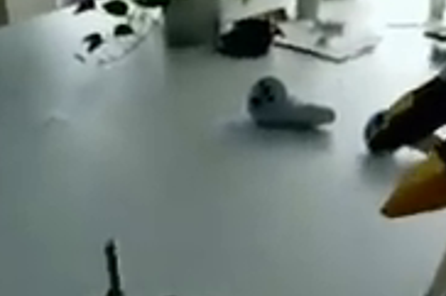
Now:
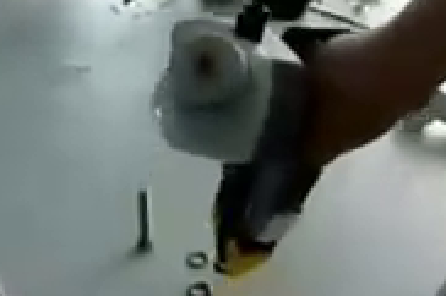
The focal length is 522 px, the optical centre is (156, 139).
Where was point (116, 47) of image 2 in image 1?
[83, 96]
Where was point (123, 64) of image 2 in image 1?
[90, 113]
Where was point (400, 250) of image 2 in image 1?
[372, 280]
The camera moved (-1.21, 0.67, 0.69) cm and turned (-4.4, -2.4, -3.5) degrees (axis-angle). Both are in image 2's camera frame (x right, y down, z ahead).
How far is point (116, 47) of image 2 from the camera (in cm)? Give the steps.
Same point in image 1: (83, 96)
Lens distortion: small
Corrected for the turn = (83, 96) rotated by (4.4, 2.4, 3.5) degrees = (109, 52)
Shift in x = 109 − 116 = -7 px, too small to triangulate
Estimated depth ≈ 83.5 cm
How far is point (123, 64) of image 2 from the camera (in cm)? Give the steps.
Same point in image 1: (90, 113)
Lens distortion: small
Corrected for the turn = (90, 113) rotated by (4.4, 2.4, 3.5) degrees = (115, 69)
Shift in x = 115 − 123 = -8 px, too small to triangulate
Estimated depth ≈ 77.1 cm
